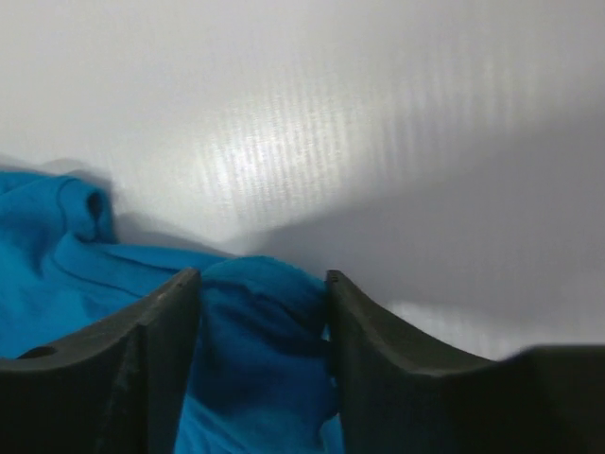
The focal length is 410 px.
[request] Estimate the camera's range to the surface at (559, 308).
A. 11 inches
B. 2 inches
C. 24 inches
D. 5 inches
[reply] D. 5 inches
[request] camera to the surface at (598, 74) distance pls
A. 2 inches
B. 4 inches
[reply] B. 4 inches
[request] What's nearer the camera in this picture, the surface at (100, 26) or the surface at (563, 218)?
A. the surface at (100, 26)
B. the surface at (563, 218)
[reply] B. the surface at (563, 218)
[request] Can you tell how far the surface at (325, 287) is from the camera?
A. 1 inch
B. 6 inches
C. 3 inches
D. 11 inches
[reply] B. 6 inches
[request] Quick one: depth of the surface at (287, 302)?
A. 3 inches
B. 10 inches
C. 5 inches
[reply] C. 5 inches
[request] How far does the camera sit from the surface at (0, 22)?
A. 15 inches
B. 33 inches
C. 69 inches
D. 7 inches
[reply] D. 7 inches
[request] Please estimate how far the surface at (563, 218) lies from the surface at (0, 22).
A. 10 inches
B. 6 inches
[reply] A. 10 inches
